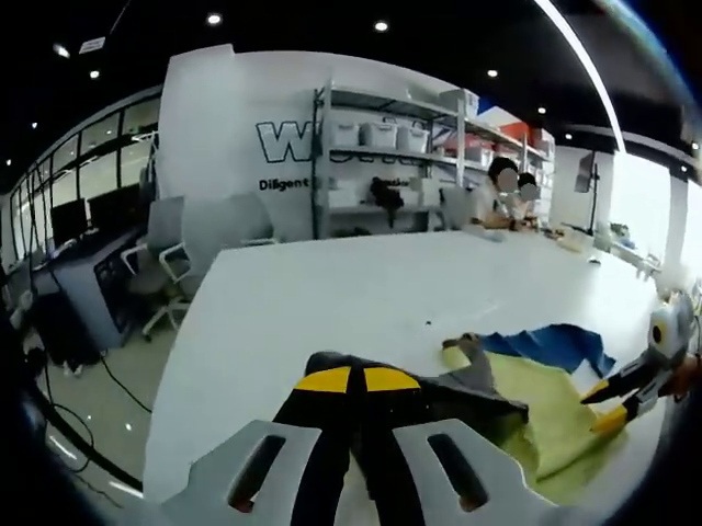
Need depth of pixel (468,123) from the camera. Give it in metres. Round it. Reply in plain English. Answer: About 2.1 m from the camera.
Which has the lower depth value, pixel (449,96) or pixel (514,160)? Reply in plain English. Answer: That would be pixel (449,96).
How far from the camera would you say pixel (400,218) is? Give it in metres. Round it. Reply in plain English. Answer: Estimated at 2.8 m.
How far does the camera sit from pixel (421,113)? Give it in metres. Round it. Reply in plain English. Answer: Estimated at 2.2 m.
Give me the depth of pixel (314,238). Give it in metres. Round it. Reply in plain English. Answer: I'd say 2.6 m.
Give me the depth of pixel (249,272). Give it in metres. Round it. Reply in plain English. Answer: Roughly 0.6 m.
